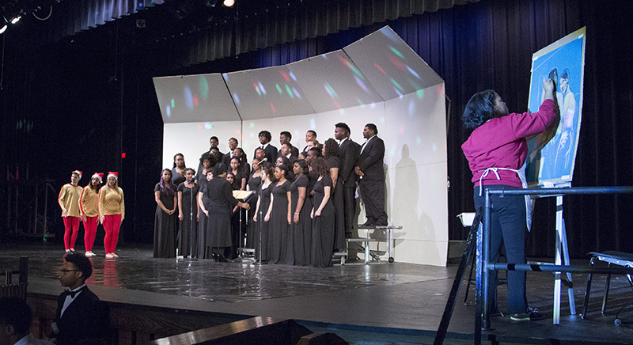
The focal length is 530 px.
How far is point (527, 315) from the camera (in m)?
2.914
